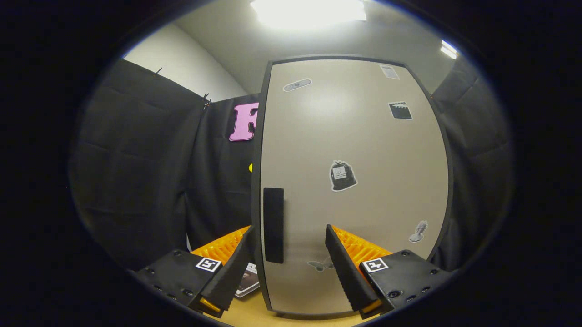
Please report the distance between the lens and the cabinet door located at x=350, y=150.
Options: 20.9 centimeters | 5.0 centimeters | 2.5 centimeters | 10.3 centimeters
20.9 centimeters
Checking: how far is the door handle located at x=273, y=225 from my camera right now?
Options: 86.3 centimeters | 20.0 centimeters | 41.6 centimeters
20.0 centimeters
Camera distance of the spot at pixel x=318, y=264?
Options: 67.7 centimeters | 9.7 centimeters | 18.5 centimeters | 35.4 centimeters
18.5 centimeters
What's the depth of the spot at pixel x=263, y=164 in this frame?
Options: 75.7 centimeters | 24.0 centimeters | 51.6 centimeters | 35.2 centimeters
24.0 centimeters
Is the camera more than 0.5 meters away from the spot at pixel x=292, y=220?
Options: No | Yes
No
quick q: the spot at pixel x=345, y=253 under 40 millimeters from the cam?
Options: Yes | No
No
